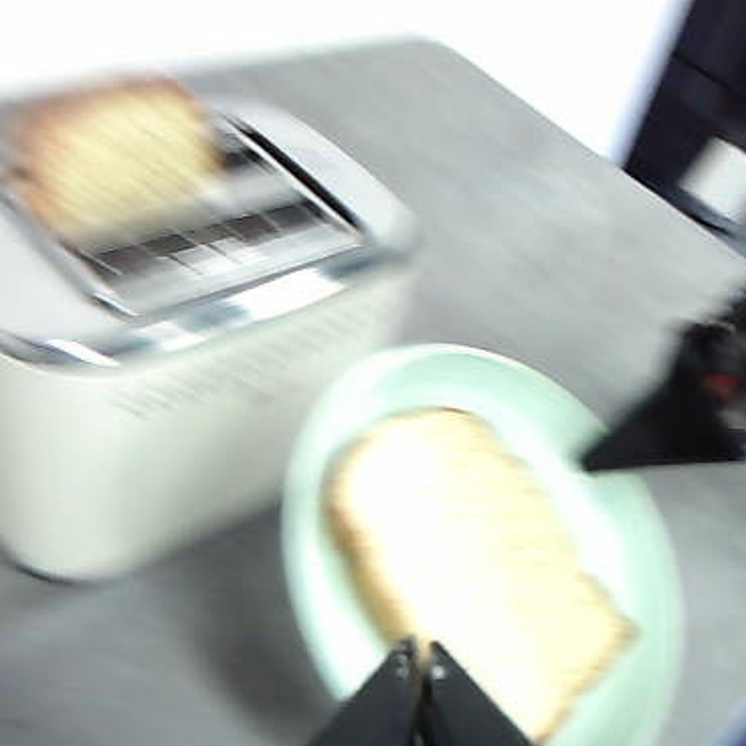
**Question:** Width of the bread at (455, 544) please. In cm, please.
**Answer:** Looks like 13.6 cm.

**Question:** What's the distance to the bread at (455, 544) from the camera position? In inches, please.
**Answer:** Its depth is about 14.0 in.

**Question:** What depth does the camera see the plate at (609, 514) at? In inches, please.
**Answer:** Depth: 16.5 in.

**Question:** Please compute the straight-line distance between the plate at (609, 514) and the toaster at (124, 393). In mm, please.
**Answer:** Just about 226 mm.

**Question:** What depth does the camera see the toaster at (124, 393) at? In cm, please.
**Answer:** The toaster at (124, 393) sits about 41.3 cm away.

